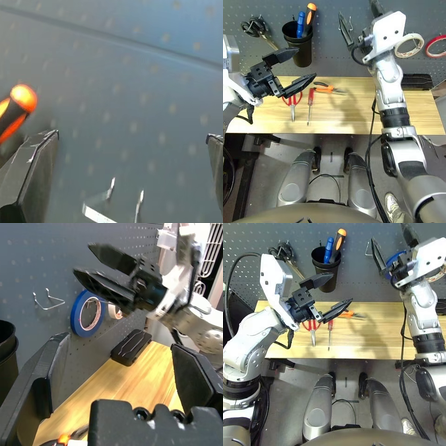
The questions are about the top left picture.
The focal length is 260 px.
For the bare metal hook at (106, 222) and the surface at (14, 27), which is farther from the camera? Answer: The surface at (14, 27).
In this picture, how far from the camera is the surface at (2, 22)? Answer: 274 mm.
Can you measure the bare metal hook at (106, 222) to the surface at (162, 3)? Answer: 191 mm.
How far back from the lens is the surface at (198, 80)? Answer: 201 mm.
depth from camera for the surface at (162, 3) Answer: 214 mm.
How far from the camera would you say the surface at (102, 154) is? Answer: 230 mm.
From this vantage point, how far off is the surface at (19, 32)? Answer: 265 mm.
